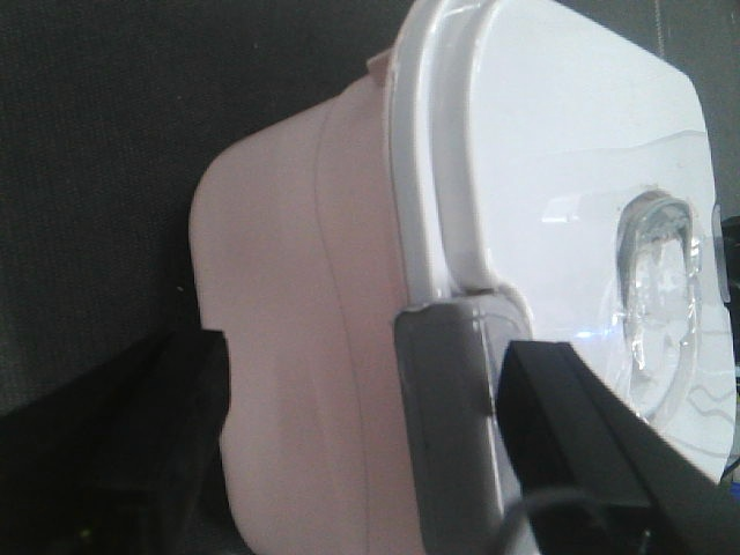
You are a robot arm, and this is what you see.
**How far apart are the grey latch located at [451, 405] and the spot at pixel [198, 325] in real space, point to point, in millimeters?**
147 mm

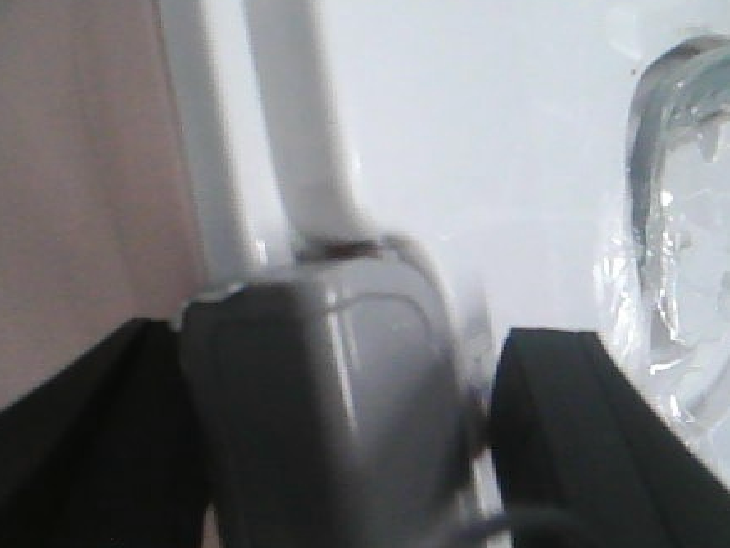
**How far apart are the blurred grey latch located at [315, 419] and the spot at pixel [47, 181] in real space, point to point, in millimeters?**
62 mm

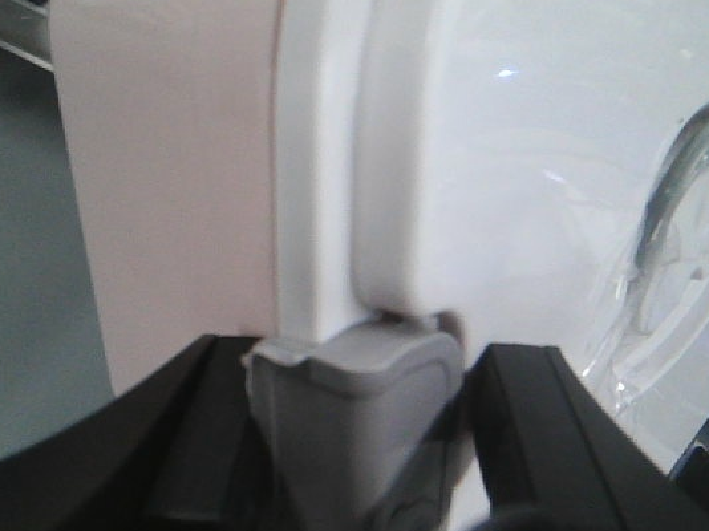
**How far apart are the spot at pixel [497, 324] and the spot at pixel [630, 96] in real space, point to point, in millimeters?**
57 mm

